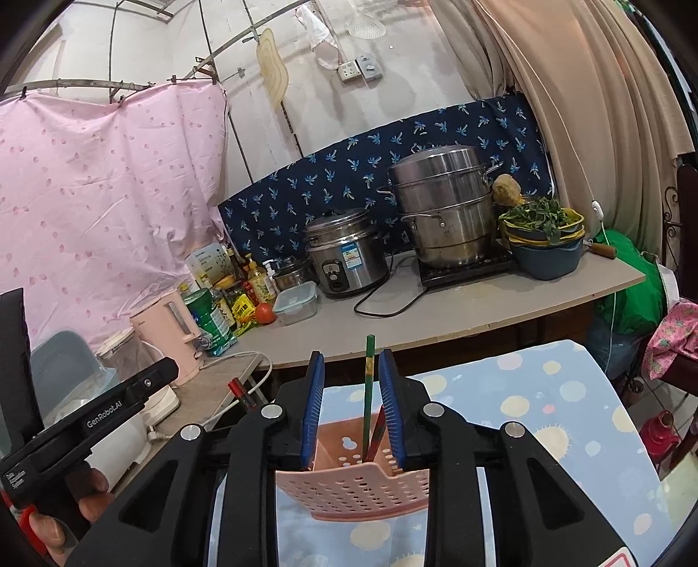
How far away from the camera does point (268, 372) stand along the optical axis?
1.980 ft

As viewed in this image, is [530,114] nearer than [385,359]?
No

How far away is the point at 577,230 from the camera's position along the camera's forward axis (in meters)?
0.47

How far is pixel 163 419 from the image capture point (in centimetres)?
48.3

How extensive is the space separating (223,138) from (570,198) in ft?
5.07

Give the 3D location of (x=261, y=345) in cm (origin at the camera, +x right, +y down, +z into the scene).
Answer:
(-26.7, 15.8, 77.3)

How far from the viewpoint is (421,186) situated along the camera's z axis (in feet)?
2.10

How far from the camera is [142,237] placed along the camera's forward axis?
735mm

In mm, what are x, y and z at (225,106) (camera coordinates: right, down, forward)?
(-626, -932, 1005)

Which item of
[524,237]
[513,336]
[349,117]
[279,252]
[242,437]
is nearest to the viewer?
[242,437]

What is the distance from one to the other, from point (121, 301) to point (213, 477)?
887 millimetres

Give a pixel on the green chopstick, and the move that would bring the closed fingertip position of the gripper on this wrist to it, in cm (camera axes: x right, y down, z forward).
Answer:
(369, 393), offset (1.7, 6.3, 12.6)

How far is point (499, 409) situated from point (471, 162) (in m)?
0.58

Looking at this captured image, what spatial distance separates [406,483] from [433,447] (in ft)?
0.73

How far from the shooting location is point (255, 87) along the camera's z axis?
96.2 cm

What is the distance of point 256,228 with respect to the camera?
117.7 centimetres

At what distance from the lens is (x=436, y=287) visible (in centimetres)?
73.8

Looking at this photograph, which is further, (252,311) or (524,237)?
(252,311)
